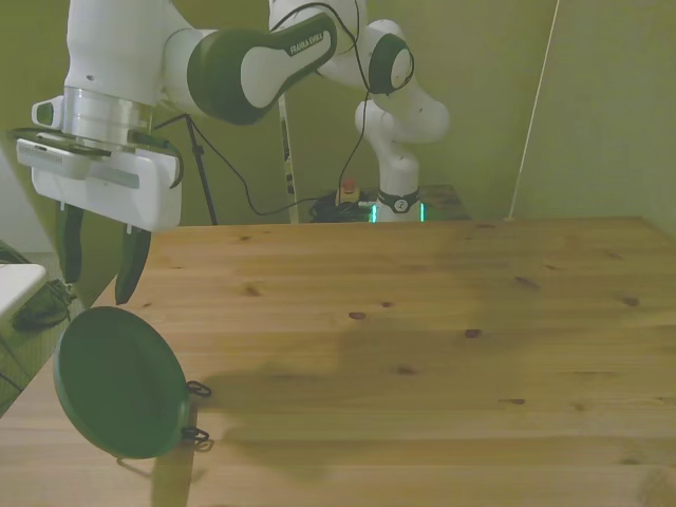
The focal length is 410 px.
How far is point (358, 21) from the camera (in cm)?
67.6
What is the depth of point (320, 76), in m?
0.819
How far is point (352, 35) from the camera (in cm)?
67.9
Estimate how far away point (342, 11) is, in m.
0.631
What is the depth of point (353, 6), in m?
0.653
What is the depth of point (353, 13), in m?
0.654
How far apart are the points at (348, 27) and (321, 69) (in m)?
0.146
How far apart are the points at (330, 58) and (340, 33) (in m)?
0.118
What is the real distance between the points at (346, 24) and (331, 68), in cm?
12.9
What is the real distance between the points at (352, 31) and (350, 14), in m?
0.027
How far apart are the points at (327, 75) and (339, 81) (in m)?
0.025
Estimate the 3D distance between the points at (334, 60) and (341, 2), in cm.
13.1
